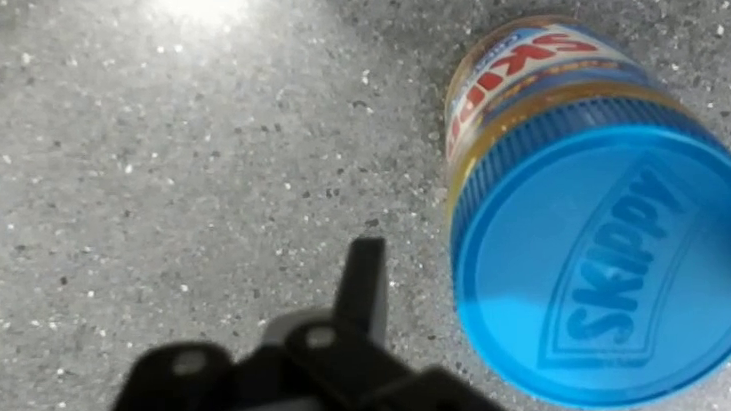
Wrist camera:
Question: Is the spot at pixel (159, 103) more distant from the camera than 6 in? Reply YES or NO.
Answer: YES

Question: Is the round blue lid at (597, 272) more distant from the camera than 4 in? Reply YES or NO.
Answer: YES

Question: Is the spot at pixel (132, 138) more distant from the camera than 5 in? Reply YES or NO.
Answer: YES

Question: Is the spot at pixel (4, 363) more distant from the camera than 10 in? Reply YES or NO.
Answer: YES

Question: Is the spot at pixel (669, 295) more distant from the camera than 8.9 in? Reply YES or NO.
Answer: NO

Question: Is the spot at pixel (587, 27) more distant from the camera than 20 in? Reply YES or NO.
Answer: NO

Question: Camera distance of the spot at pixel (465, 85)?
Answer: 9.0 in

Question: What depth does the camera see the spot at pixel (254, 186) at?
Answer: 11.7 in

